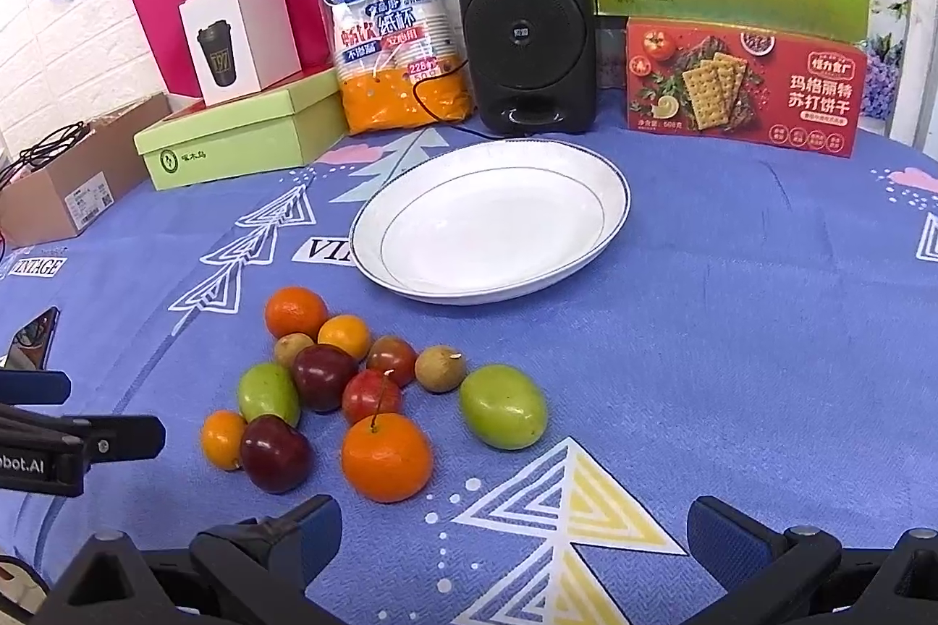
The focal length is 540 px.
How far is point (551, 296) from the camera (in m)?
0.331
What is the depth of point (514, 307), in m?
0.329
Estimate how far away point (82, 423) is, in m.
0.153
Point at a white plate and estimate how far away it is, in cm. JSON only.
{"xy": [619, 192], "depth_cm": 35.9}
